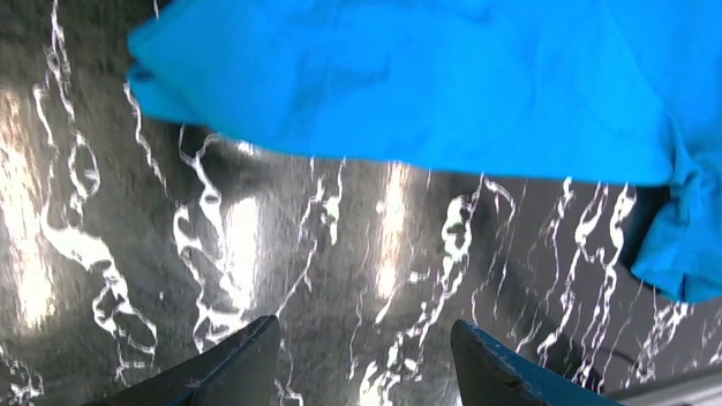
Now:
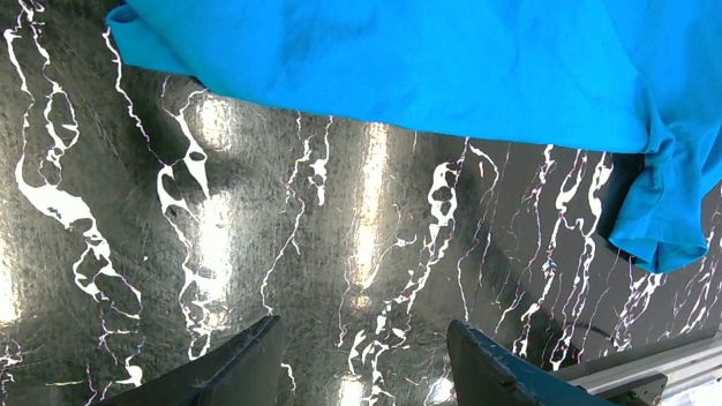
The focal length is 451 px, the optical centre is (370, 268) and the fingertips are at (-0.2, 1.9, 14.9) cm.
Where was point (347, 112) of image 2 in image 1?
[360, 153]
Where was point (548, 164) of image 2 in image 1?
[567, 197]
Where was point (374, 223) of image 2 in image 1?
[386, 259]
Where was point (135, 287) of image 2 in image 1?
[151, 324]
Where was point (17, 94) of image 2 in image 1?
[44, 147]
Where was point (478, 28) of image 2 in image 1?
[493, 68]
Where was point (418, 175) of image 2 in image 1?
[432, 211]
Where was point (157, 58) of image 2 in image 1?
[172, 109]
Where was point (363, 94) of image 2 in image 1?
[375, 138]
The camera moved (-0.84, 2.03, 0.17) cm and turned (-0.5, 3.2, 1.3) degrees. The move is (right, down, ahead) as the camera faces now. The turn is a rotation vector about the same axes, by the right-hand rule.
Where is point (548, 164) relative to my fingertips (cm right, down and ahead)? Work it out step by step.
In image 1: (567, 197)
Lens distortion: small
Without the rotation = (567, 197) rotated by (0.5, -3.2, -1.3) degrees = (536, 191)
Shift in y = 191 - 164 = 27 px
Pixels from centre = 191 - 268 = -77 px
Depth = (focal length * move down - pixels from centre * move ahead) / shift = (451 * 2.03 - (-77) * 0.17) / 27 = (915.53 - (-13.09)) / 27 = 928.62 / 27 = 34.4 cm
Right of the camera = (x - centre x) * depth / focal length = (548 - 370) * 34.4 / 451 = 13.6 cm
Down from the camera = (y - centre y) * depth / focal length = (164 - 268) * 34.4 / 451 = -7.9 cm
From the fingertips = (right, down, depth) - fingertips = (13.6, -7.9, 34.4) - (-0.2, 1.9, 14.9) = (13.8, -9.8, 19.5) cm
Between the fingers? no
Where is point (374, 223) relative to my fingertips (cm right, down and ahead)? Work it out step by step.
In image 1: (386, 259)
Lens distortion: small
Without the rotation = (386, 259) rotated by (0.5, -3.2, -1.3) degrees = (361, 255)
Shift in y = 255 - 223 = 32 px
Pixels from centre = 255 - 268 = -13 px
Depth = (focal length * move down - pixels from centre * move ahead) / shift = (451 * 2.03 - (-13) * 0.17) / 32 = (915.53 - (-2.21)) / 32 = 917.74 / 32 = 28.7 cm
Right of the camera = (x - centre x) * depth / focal length = (374 - 370) * 28.7 / 451 = 0.3 cm
Down from the camera = (y - centre y) * depth / focal length = (223 - 268) * 28.7 / 451 = -2.9 cm
From the fingertips = (right, down, depth) - fingertips = (0.3, -2.9, 28.7) - (-0.2, 1.9, 14.9) = (0.5, -4.8, 13.8) cm
Between the fingers? no
